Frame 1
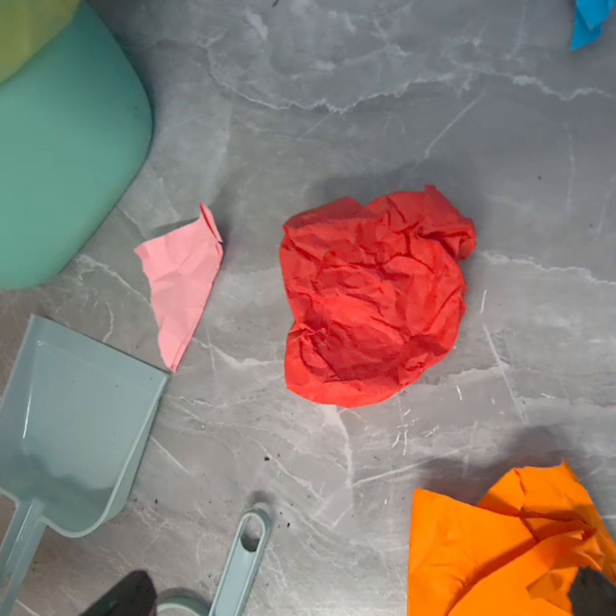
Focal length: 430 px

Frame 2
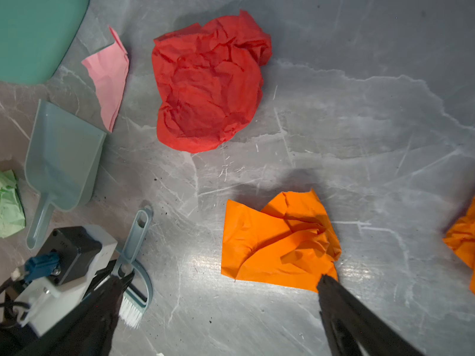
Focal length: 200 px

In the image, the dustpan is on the left.
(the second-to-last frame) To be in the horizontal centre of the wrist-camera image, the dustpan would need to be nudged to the right.
